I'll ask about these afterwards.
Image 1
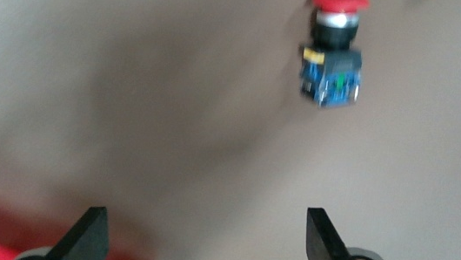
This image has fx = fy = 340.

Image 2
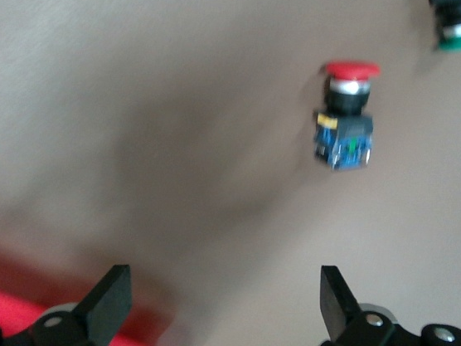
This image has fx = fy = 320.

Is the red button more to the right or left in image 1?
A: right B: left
A: right
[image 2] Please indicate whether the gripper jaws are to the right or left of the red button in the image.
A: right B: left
B: left
